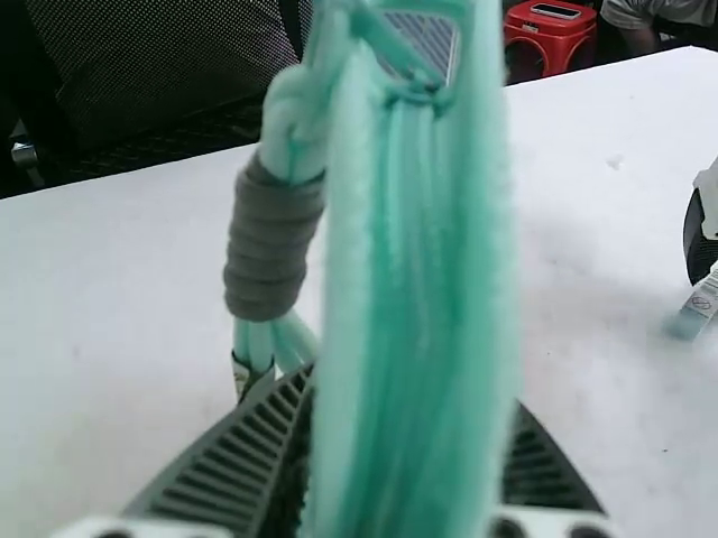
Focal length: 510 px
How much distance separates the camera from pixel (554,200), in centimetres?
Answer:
38.8 centimetres
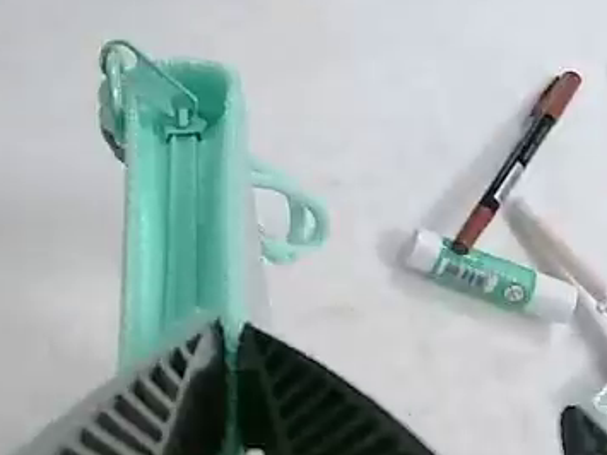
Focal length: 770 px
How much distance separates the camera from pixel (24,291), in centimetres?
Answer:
35.6 centimetres
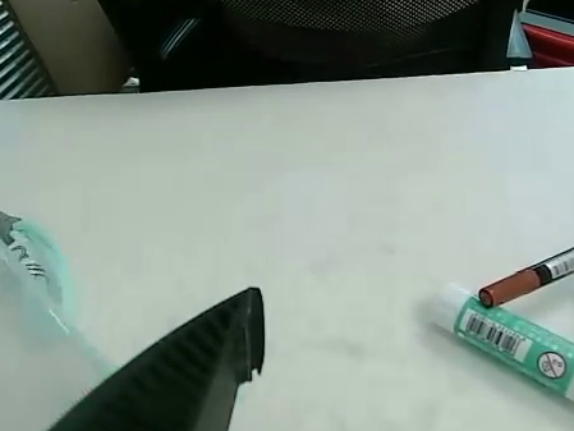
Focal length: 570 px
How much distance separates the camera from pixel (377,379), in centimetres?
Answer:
23.9 centimetres
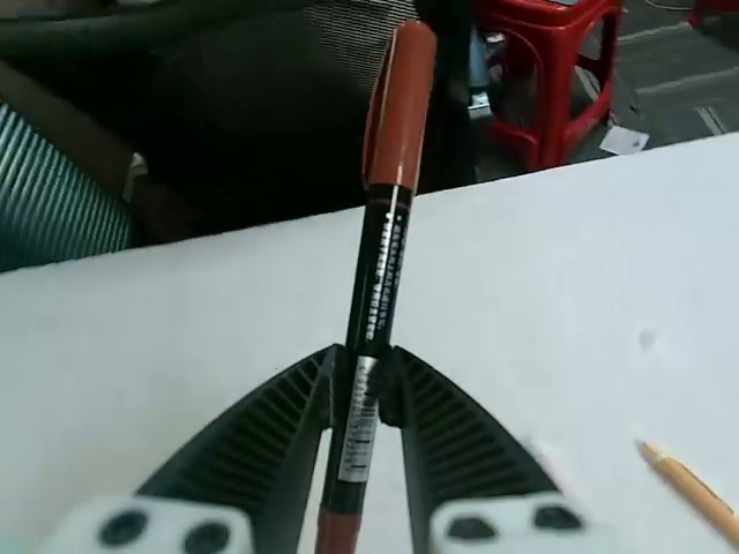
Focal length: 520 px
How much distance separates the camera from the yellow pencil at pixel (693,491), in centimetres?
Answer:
32.2 centimetres
